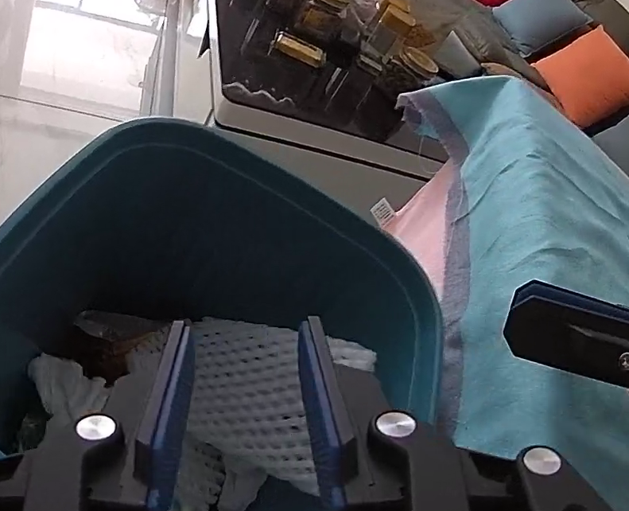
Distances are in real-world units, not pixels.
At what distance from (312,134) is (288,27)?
1.045 ft

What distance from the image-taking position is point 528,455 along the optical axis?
0.073 m

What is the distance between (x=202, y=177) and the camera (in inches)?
9.70

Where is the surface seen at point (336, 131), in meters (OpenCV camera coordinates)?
(0.040, -0.207, 0.809)

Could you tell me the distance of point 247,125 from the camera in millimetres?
762

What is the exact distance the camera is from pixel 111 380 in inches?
11.01

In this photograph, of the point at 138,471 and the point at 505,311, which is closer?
the point at 138,471

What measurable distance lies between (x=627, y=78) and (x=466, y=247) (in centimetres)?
185.2

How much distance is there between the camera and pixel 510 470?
74 millimetres

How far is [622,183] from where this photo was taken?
1.324 feet

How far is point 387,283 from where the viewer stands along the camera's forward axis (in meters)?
0.266

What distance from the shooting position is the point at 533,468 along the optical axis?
0.228 ft

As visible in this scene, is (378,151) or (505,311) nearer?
(505,311)

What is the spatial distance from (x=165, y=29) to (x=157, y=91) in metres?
0.367

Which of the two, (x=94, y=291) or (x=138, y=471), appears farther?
(x=94, y=291)

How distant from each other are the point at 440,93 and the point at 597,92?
5.463 feet

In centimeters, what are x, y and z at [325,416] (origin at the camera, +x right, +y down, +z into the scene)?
(0.3, 2.9, 8.6)
